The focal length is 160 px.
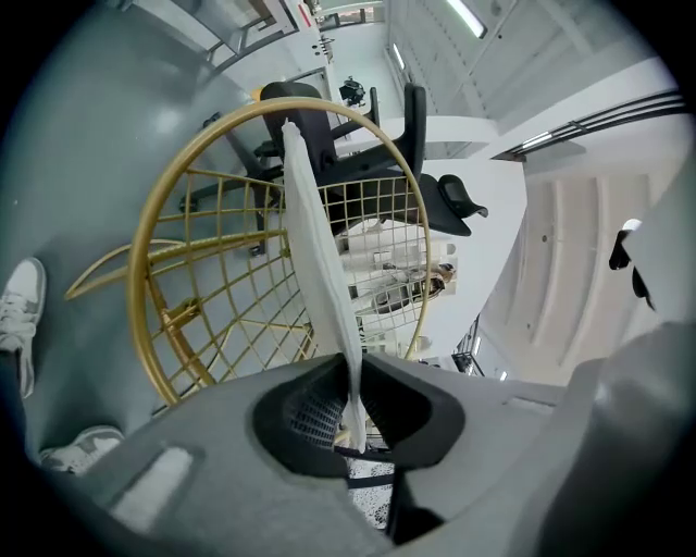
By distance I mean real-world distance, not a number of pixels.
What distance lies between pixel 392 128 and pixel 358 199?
69.94 inches

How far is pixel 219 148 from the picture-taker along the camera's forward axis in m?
0.498

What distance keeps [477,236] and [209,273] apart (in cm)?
332.6

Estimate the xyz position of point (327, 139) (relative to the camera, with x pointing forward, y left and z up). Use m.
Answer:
(0.566, 0.091, 0.561)

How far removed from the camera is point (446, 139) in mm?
1434

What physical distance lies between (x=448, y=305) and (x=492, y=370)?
164.03 inches

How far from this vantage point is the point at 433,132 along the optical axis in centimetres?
134.8

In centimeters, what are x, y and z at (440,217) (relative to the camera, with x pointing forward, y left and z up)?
(58.4, -36.1, 23.1)

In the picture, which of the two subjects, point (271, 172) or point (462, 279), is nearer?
point (271, 172)

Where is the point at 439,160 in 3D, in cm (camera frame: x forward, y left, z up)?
(212.3, -143.8, 183.6)

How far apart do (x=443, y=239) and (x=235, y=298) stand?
9.183 ft

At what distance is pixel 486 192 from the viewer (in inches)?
84.10

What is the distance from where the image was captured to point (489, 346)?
415.9 centimetres

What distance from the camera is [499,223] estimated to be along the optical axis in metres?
2.224

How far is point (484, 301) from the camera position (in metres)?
2.669

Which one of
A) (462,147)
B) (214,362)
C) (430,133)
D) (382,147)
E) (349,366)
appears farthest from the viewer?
(462,147)

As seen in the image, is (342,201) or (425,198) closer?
(342,201)

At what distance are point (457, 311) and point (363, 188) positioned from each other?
328.6 cm

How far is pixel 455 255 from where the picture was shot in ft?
8.120

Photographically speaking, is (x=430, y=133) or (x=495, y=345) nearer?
(x=430, y=133)

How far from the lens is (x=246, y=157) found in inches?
20.83

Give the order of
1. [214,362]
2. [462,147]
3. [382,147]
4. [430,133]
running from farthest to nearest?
[462,147], [430,133], [214,362], [382,147]

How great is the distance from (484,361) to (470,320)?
3.111m
